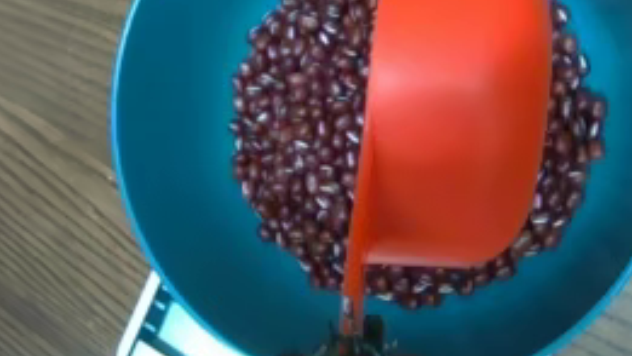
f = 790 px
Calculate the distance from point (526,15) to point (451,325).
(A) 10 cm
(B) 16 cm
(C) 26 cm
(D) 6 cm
(B)
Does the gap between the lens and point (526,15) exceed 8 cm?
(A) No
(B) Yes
(B)
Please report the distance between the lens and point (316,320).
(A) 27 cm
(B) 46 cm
(A)
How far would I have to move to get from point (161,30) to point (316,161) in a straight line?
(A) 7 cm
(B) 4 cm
(A)
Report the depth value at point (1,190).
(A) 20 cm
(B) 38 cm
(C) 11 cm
(B)
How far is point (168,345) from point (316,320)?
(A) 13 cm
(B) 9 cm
(B)
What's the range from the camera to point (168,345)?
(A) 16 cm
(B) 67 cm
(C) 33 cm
(C)
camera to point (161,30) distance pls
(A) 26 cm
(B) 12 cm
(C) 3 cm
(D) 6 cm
(A)
